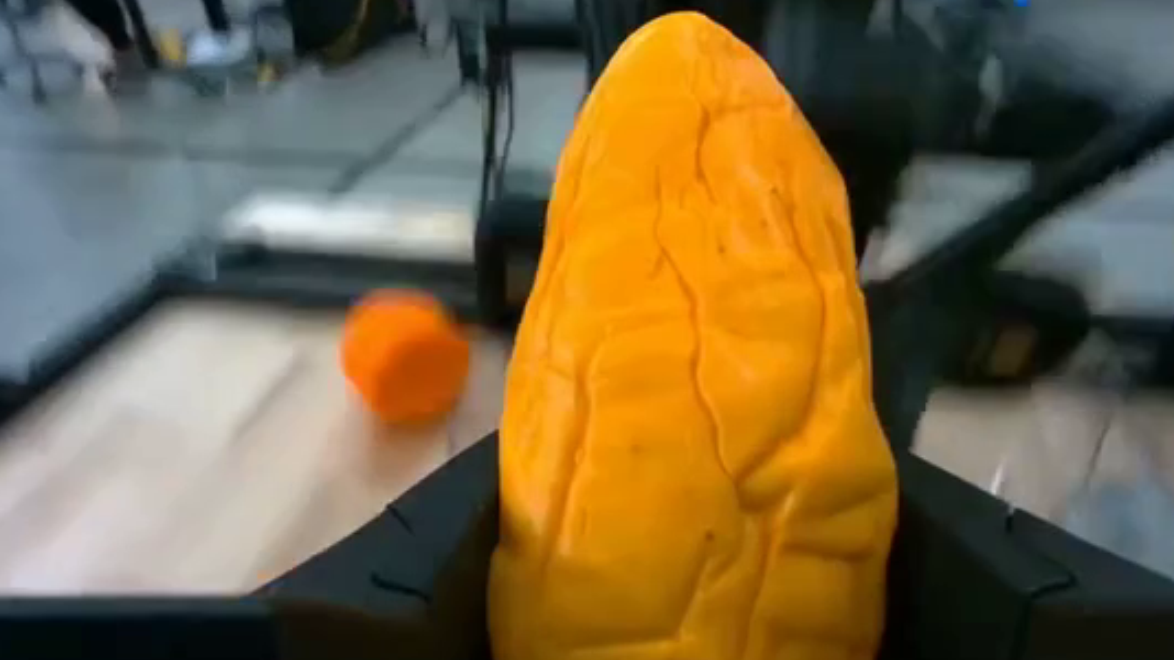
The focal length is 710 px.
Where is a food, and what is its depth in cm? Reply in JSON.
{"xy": [700, 476], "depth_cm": 7.0}
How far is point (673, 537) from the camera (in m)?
0.069
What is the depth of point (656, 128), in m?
0.087
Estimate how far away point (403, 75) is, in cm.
393.1
